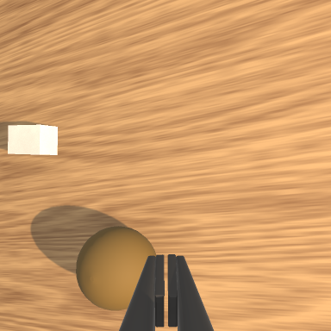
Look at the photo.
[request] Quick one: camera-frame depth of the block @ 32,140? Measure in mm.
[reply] 353 mm
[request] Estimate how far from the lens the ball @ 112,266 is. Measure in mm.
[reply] 266 mm
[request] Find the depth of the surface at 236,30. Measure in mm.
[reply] 285 mm
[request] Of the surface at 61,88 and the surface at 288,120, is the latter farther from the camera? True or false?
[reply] false
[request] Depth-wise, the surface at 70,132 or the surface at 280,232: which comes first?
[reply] the surface at 280,232
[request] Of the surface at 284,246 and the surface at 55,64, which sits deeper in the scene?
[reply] the surface at 55,64
